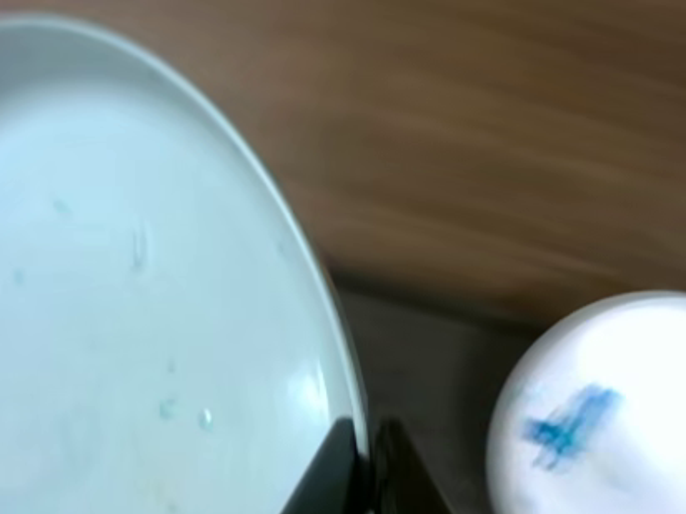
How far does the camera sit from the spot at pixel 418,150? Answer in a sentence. The photo places the spot at pixel 418,150 at a depth of 13.7 inches.
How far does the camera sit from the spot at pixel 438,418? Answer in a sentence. The photo places the spot at pixel 438,418 at a depth of 12.8 inches.
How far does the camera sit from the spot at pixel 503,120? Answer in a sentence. The photo places the spot at pixel 503,120 at a depth of 13.7 inches.
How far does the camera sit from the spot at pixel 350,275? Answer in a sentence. The photo places the spot at pixel 350,275 at a depth of 13.2 inches.
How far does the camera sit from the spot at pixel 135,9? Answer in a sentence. The photo places the spot at pixel 135,9 at a depth of 14.5 inches.
